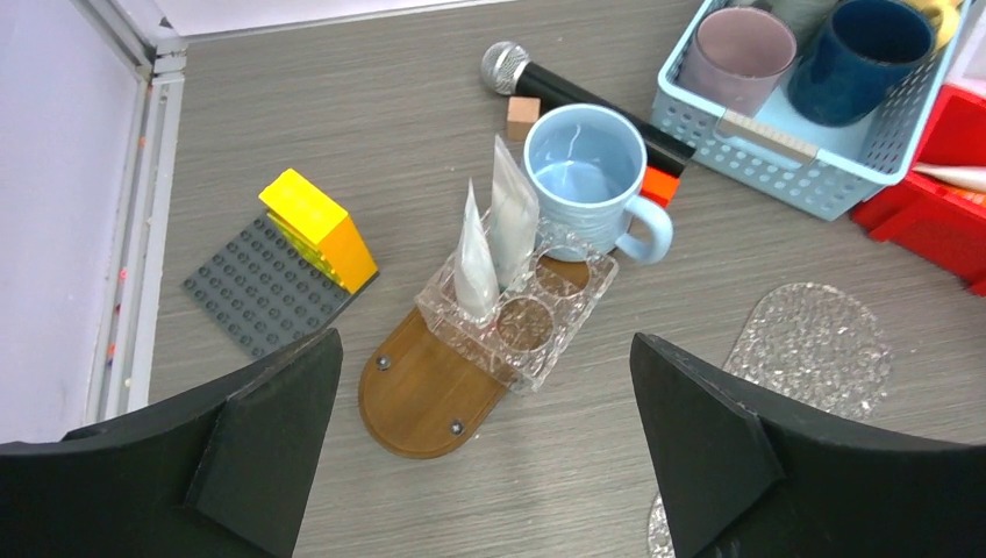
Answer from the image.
I need to move sideways to line up with the light blue mug, and the move is 8.2 cm right.
The side-to-side move that centers the gripper on the blue basket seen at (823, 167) is 28.1 cm right.
To bring the tool in line with the grey baseplate, nudge it left.
